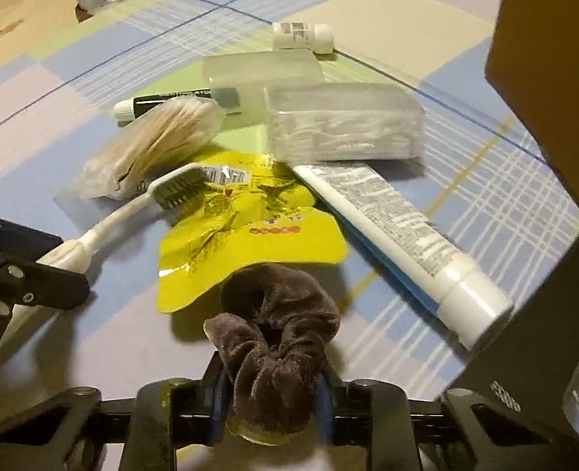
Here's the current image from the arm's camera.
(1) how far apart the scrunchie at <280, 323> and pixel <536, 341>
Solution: 88 mm
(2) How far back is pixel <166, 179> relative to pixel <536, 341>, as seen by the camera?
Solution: 76 mm
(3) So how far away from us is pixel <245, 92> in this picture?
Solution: 262 mm
